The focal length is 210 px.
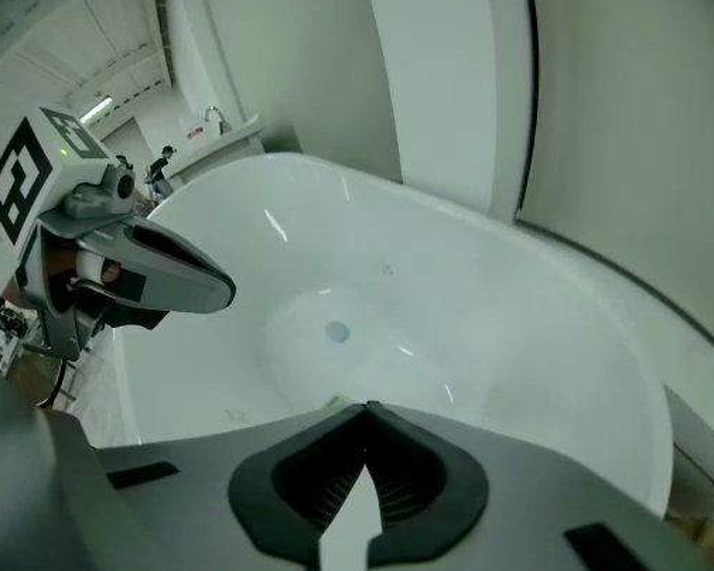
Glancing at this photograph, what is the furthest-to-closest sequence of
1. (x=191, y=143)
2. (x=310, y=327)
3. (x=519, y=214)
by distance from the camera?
(x=191, y=143) → (x=310, y=327) → (x=519, y=214)

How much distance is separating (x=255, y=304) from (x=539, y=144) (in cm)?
97.9

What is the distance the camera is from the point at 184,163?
752mm

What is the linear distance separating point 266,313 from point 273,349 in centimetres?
16.4

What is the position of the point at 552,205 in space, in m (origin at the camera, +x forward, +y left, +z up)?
(0.305, -0.365, 0.157)

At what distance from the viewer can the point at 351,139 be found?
655 mm

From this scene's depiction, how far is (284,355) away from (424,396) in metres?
0.51

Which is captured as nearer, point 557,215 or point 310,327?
point 557,215

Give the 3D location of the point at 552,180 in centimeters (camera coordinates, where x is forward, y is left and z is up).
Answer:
(28.1, -34.7, 19.6)

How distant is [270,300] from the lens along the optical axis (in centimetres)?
85.9

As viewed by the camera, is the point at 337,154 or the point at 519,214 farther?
the point at 337,154

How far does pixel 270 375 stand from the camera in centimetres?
70.9

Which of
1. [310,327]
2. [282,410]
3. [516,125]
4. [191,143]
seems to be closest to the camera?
[516,125]

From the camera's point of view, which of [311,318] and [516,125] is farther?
[311,318]

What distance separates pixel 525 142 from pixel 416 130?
0.21m

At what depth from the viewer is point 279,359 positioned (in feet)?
2.44

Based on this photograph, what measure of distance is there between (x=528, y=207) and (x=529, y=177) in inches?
2.42

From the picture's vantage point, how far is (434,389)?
55.4 cm

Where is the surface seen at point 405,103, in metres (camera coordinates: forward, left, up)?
(0.289, -0.075, 0.300)

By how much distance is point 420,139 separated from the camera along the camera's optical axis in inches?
12.53

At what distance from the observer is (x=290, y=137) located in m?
0.96

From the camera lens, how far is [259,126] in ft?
2.93

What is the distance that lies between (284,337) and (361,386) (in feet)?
1.16
